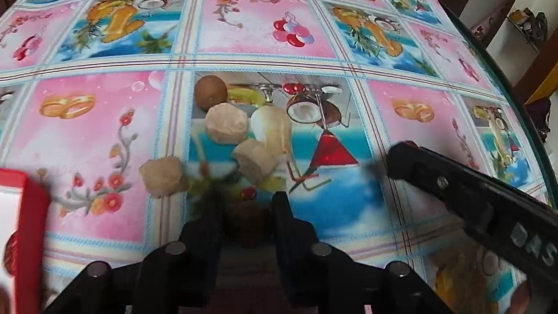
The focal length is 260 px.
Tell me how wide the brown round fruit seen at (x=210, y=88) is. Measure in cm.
2.1cm
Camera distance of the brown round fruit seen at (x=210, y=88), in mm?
157mm
